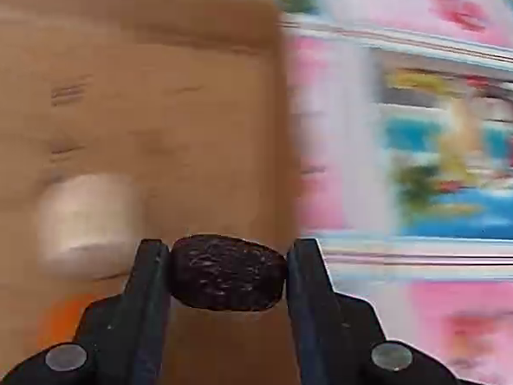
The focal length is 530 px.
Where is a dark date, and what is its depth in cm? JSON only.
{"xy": [230, 275], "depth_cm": 11.2}
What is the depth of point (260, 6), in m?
0.263
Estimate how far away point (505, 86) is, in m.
0.307
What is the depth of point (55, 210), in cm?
17.6
